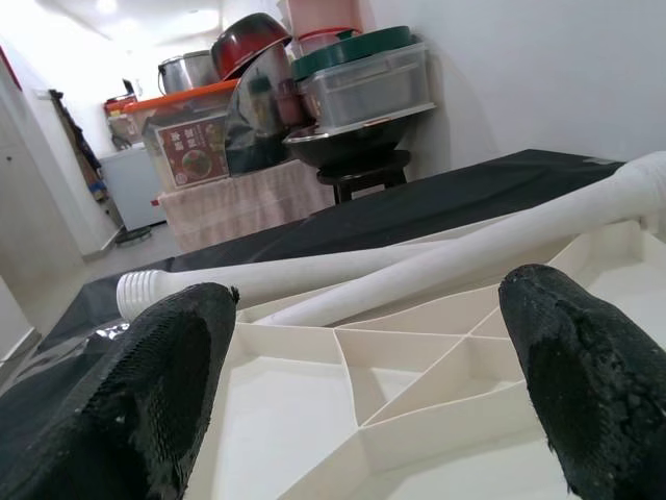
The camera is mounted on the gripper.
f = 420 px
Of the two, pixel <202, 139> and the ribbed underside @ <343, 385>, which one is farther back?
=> pixel <202, 139>
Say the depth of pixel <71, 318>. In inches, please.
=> 20.4 in
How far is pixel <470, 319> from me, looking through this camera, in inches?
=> 11.9 in
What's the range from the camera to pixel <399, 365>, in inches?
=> 11.3 in
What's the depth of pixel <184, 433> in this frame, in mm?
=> 74 mm
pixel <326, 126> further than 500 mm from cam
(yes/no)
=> yes
